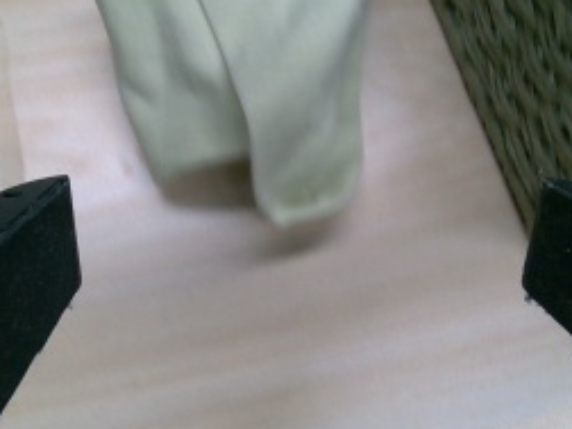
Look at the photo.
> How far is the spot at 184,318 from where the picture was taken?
About 18.1 cm.
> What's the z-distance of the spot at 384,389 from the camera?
It's roughly 18.1 cm from the lens.
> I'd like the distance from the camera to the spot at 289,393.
The spot at 289,393 sits about 17.8 cm away.
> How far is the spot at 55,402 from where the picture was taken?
17.0 cm, roughly.
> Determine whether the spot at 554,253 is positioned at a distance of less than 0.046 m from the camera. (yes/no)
No.
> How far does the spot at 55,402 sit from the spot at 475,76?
The distance is about 20.5 cm.
